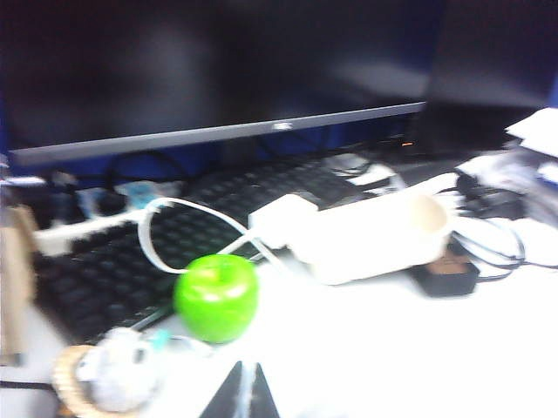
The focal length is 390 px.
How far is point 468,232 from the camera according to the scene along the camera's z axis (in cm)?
61.1

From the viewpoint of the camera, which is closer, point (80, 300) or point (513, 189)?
point (80, 300)

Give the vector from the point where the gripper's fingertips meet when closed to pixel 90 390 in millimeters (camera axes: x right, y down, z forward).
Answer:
(-129, 90, 186)

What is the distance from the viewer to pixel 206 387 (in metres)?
0.344

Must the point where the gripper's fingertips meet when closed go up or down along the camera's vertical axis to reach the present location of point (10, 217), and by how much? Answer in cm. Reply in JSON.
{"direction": "up", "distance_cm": 3.2}

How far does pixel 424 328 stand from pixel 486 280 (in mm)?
142

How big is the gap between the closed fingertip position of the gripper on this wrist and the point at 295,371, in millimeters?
295

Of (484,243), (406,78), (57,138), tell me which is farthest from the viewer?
(406,78)

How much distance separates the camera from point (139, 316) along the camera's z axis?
37.5 cm

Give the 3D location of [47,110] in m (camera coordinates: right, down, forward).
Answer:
(-0.224, -0.094, 0.373)

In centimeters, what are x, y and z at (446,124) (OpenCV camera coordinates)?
(31.0, -16.5, 77.0)

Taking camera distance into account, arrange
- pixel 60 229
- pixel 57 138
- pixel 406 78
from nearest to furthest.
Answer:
pixel 57 138 → pixel 60 229 → pixel 406 78

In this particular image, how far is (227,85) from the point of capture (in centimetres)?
46.7

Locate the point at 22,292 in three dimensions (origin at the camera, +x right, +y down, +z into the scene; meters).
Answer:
(-0.231, 0.072, 0.348)

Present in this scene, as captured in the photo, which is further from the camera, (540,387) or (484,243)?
(484,243)

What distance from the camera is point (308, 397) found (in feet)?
1.136

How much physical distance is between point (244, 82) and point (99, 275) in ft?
0.888

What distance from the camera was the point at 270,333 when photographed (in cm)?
40.3

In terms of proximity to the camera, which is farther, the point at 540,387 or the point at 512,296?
the point at 512,296

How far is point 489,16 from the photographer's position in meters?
0.663

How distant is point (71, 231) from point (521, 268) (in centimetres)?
58.3

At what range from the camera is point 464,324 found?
444 mm

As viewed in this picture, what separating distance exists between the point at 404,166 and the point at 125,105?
56.6 centimetres

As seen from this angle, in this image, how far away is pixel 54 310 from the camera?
37.9cm

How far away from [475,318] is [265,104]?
14.19 inches

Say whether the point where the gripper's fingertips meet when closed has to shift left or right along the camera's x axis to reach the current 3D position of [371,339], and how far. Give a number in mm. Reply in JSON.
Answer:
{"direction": "right", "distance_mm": 98}

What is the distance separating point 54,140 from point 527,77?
830mm
